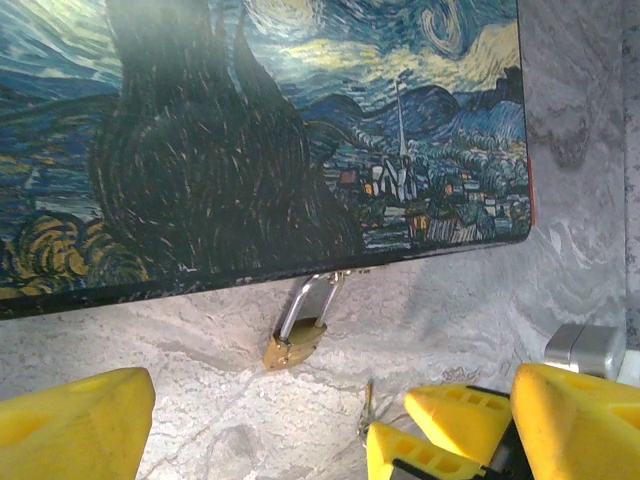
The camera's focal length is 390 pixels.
To grasp the padlock at [292, 345], the jaws have to slide left.
Along the gripper's pointing direction, the painted box at [194, 145] lies ahead of the fingertips by 3.6 cm.
Measured left/right from the fingertips, the painted box at [194, 145] sits 3.6 cm to the left.
Measured in the wrist cam image, the painted box at [194, 145]'s vertical distance from the end effector's aim line is 5.0 cm up.
